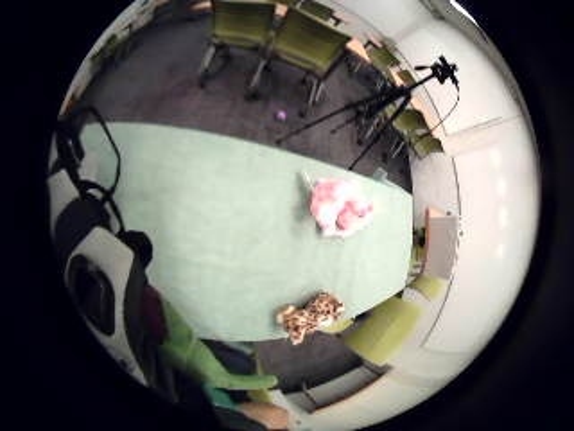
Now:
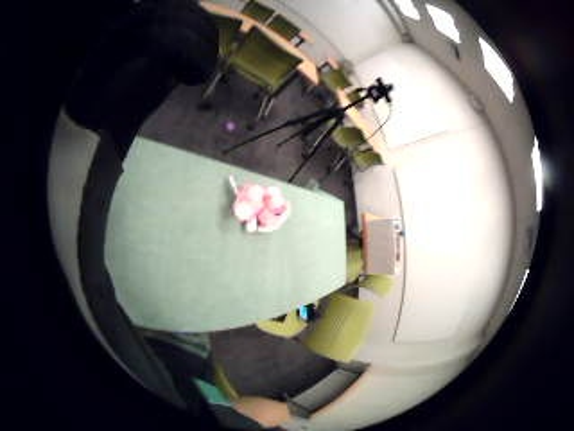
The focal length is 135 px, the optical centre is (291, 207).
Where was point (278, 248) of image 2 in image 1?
[353, 252]
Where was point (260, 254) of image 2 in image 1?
[334, 259]
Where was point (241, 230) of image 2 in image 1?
[316, 234]
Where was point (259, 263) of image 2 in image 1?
[331, 269]
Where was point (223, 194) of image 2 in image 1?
[296, 192]
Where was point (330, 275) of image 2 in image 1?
[395, 280]
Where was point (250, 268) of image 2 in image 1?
[322, 275]
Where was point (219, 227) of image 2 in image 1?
[293, 230]
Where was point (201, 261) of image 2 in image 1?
[271, 270]
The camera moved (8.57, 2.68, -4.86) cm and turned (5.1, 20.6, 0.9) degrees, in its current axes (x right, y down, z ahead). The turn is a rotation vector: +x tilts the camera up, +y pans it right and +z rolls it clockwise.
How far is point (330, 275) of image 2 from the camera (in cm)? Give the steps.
Match in image 1: (395, 280)
Lens distortion: too large to triangulate
Depth by eye ≈ 59.7 cm
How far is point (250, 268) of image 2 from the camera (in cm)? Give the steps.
Match in image 1: (322, 275)
Lens distortion: too large to triangulate
Depth by eye ≈ 35.9 cm
